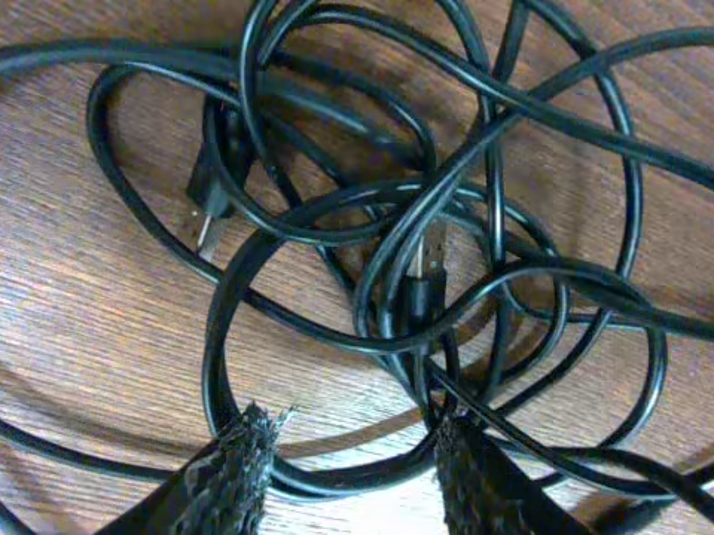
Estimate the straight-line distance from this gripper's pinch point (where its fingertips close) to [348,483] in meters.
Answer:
0.044

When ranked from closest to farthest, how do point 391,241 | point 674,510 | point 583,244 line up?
point 391,241 < point 583,244 < point 674,510

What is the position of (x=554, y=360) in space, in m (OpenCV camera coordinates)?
(0.058, 0.027, 0.141)

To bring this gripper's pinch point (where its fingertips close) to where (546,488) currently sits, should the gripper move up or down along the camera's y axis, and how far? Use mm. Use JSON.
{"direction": "down", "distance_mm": 36}

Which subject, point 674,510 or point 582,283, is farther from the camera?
point 674,510

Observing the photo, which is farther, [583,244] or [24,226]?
[583,244]

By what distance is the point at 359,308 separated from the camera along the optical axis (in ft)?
0.382

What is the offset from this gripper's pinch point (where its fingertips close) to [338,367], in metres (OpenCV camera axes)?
(-0.006, -0.007, 0.037)

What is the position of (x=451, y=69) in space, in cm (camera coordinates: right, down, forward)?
(2.0, -4.3, 10.3)

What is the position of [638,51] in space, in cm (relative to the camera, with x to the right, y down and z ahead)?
(6.8, -5.2, 11.4)

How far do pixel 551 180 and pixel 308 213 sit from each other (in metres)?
0.066

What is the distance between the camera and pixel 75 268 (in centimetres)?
11.5

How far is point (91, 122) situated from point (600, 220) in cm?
12.9

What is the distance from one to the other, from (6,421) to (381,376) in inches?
3.81

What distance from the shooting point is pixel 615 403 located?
14.8cm

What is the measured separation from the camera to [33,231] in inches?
4.42

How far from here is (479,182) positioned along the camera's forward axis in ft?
0.397

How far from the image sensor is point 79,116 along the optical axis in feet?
0.353

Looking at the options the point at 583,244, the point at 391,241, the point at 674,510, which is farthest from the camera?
the point at 674,510

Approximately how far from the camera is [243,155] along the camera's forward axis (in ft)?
0.362

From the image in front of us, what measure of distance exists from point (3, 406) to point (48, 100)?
3.00 inches

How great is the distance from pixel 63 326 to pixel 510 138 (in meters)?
0.121

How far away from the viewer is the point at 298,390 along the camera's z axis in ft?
0.432

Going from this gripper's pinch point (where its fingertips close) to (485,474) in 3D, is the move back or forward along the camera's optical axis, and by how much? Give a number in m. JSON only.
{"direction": "back", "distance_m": 0.026}

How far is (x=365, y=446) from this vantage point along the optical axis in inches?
5.48

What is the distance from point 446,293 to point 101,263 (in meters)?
0.087
